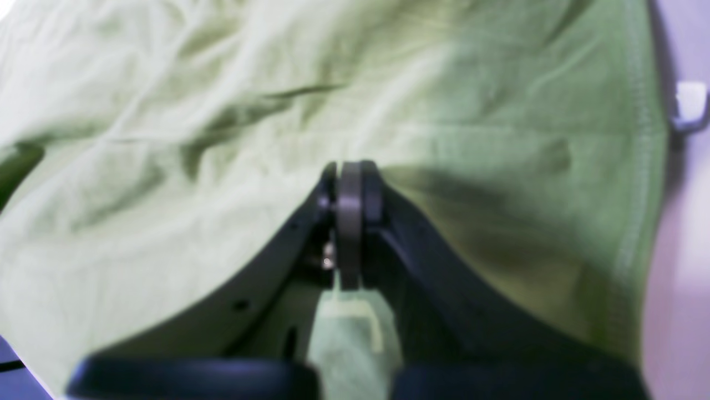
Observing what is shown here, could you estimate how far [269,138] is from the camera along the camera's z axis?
0.520ft

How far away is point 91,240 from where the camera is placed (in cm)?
20.1

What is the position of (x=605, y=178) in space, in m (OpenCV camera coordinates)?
(0.089, -0.008, 0.107)

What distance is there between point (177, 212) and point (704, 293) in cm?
23.2

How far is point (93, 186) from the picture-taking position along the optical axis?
0.193 m

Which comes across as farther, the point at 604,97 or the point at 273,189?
the point at 273,189

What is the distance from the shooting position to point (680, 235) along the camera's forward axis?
9.7cm

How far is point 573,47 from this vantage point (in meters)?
0.112

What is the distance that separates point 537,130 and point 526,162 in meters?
0.013

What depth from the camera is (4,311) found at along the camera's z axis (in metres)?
0.235

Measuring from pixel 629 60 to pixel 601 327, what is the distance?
94 mm

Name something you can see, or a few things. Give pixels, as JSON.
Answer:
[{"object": "t-shirt", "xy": [222, 110]}]

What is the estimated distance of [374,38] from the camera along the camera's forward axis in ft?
0.448

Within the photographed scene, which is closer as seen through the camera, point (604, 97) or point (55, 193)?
point (604, 97)

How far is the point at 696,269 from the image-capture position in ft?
0.310

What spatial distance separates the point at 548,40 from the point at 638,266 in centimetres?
8.7

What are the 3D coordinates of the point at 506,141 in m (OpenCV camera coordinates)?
(0.058, -0.022, 0.117)
